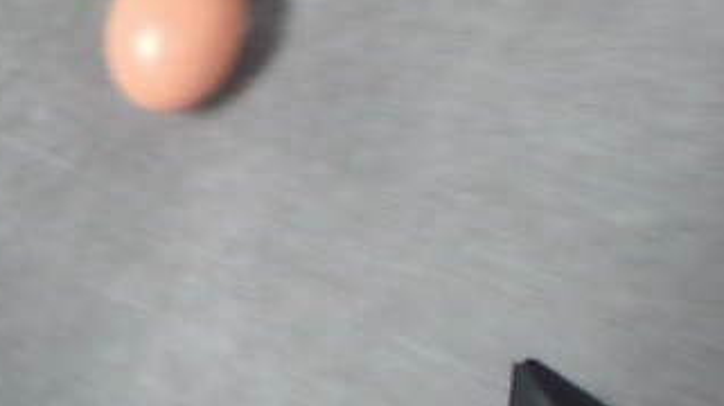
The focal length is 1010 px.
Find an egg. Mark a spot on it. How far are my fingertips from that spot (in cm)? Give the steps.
Where the fingertips would meet: at (244, 396), depth ≈ 12.3 cm
Egg: at (177, 25), depth ≈ 31.8 cm
Forward = object depth − fingertip depth = 31.8 − 12.3 = 19.5 cm
Right of the fingertips ≈ -2.0 cm
Down from the fingertips ≈ -6.9 cm
Total distance = √(forward² + right² + down²) = √(19.5² + (-2.0)² + (-6.9)²) = 20.8 cm
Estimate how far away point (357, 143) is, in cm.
32.7
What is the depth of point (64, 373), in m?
0.33
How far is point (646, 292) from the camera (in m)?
0.28
